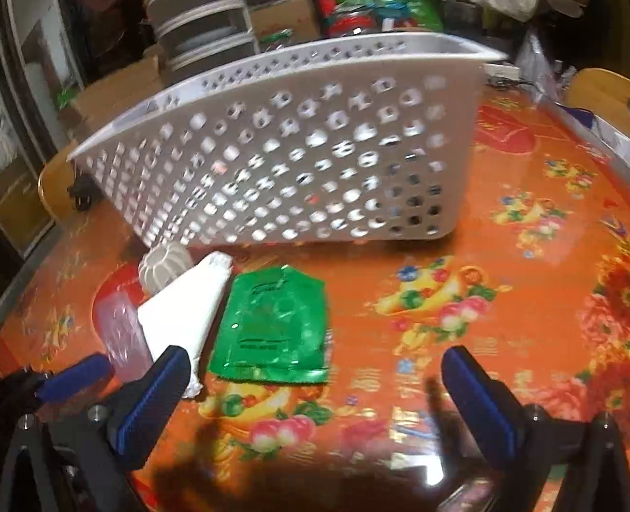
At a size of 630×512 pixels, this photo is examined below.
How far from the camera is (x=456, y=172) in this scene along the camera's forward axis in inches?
5.56

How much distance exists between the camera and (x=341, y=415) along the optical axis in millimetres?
129

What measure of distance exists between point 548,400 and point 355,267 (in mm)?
145

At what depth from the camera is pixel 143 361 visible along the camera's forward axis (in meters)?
0.149

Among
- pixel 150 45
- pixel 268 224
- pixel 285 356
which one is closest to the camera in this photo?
pixel 285 356

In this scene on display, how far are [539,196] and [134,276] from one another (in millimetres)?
378

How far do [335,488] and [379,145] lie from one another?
0.162m

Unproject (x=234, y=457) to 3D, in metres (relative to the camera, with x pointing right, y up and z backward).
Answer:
(-0.041, -0.101, -0.121)

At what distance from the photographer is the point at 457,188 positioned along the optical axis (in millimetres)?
150

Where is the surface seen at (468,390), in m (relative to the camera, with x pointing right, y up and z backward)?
(0.051, -0.045, -0.082)

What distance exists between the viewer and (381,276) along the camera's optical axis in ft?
0.605

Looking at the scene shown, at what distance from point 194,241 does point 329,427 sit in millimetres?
168

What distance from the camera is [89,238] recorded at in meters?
0.332

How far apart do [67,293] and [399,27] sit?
46.28 inches

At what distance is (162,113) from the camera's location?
130mm

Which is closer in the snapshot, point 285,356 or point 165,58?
point 285,356

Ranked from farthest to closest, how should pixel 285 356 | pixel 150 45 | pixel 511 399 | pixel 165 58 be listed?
pixel 150 45, pixel 165 58, pixel 285 356, pixel 511 399

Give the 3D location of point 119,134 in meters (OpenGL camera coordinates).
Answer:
(-0.121, 0.076, -0.143)

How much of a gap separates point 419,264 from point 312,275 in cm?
7.2

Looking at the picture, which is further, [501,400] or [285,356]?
[285,356]

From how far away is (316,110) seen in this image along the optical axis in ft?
0.406

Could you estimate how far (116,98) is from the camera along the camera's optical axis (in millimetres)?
444
